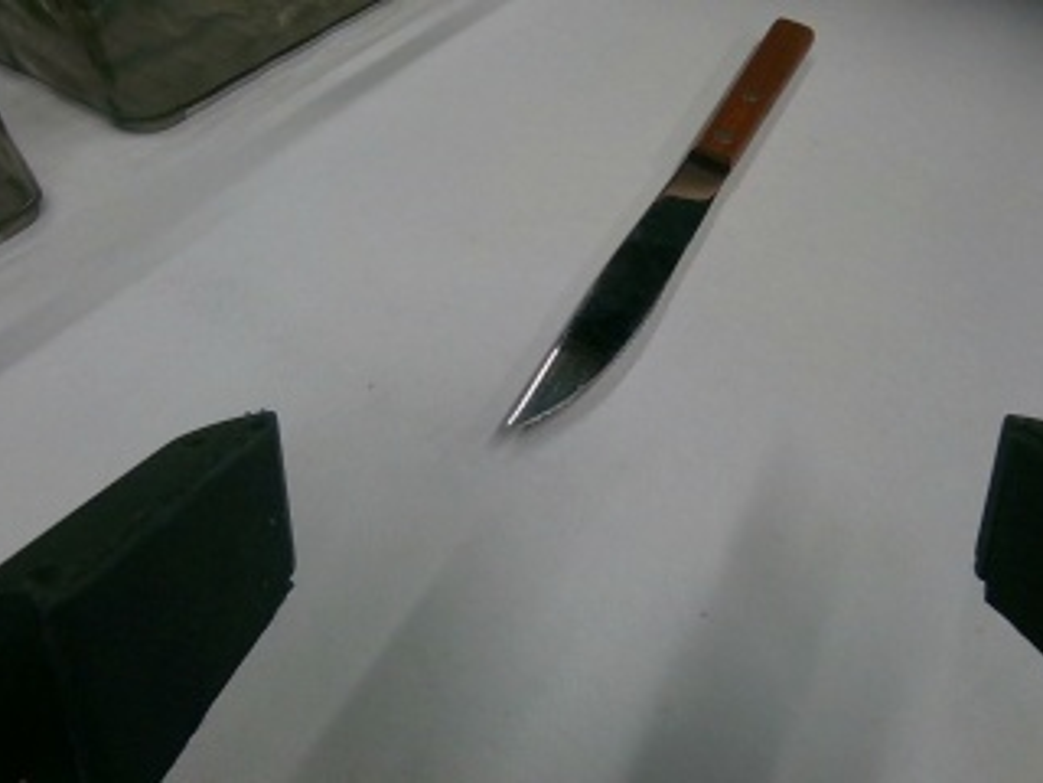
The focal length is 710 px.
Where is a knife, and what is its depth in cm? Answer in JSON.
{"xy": [630, 285], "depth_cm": 17.5}
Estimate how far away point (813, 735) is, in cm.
12.0
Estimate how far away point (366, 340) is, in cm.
15.8
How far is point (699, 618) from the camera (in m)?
0.130
